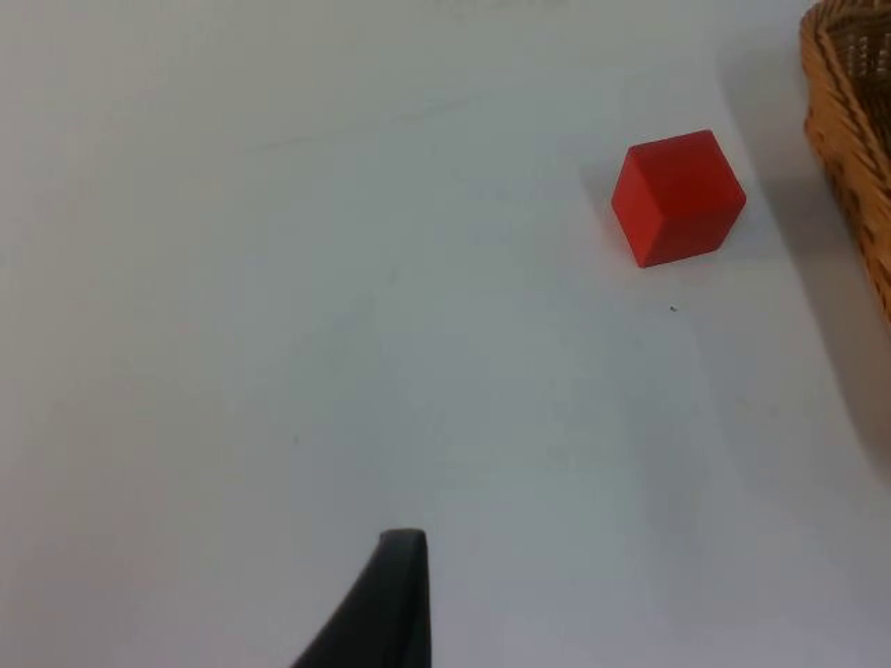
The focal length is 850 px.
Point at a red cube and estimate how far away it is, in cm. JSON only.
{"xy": [678, 198], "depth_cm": 43.7}
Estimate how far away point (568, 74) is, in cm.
54.0
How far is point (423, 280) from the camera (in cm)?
46.7
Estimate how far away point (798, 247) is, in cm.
48.5
